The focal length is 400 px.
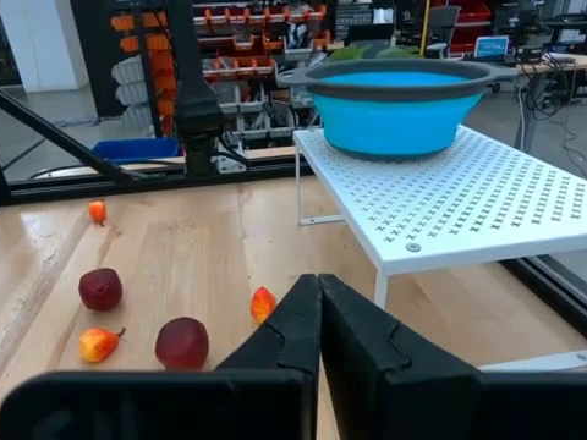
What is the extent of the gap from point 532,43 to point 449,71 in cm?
304.2

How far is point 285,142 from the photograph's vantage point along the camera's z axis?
2399 millimetres

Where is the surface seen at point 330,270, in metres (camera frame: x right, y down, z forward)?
(0.045, 0.062, 0.485)

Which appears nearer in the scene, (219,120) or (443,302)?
(443,302)

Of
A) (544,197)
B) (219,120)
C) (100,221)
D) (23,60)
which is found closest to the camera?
(544,197)

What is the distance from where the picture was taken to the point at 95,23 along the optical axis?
3.473m

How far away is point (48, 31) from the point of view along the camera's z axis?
173.71 inches

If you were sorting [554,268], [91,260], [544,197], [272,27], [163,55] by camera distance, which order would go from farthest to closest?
[163,55], [272,27], [91,260], [554,268], [544,197]

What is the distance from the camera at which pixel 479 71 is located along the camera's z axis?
429 mm

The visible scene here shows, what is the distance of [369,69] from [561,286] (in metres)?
0.328

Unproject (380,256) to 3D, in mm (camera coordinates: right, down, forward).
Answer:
(57, 24, 262)

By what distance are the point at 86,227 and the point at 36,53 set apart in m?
5.129

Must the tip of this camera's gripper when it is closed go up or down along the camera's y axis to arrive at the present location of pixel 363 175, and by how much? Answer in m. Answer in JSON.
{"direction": "up", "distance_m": 0.062}

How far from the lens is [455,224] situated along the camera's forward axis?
29.6 centimetres

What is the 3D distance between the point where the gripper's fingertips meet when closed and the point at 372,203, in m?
0.232

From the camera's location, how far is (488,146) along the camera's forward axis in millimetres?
447

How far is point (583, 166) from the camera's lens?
302.6 cm

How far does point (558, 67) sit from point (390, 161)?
2646 millimetres

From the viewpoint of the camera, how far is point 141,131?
2.807 meters

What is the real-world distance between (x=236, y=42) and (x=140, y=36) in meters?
0.663

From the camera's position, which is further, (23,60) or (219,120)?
(23,60)

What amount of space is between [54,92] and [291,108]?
13.098ft

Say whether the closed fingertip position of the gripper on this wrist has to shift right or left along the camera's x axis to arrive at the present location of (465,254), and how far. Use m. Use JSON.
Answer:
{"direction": "right", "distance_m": 0.108}

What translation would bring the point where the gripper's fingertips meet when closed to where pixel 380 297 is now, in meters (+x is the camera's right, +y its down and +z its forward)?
(0.055, 0.035, 0.171)

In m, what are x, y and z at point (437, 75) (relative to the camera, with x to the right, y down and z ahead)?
(0.172, -0.173, 0.481)

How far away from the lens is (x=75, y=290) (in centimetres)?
45.9

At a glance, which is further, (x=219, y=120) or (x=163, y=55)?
(x=163, y=55)
